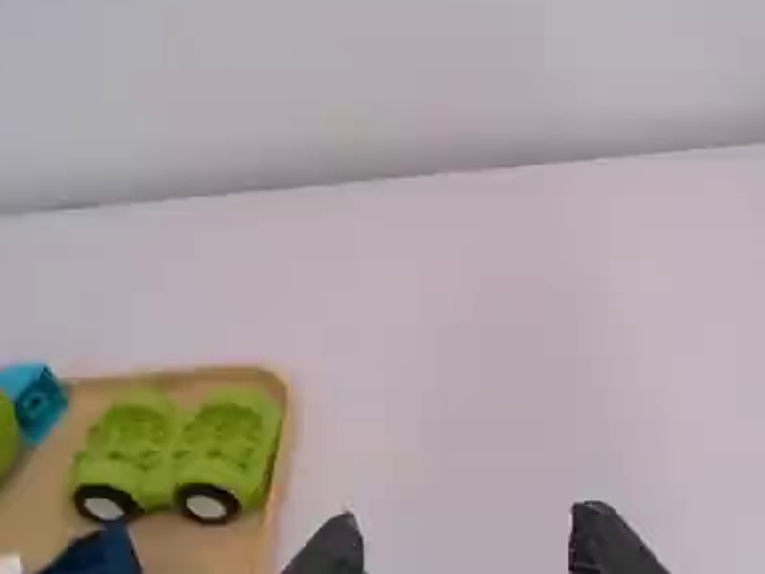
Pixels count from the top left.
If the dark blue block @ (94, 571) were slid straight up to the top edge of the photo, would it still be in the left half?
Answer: Yes.
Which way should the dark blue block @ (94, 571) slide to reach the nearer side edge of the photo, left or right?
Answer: Left.
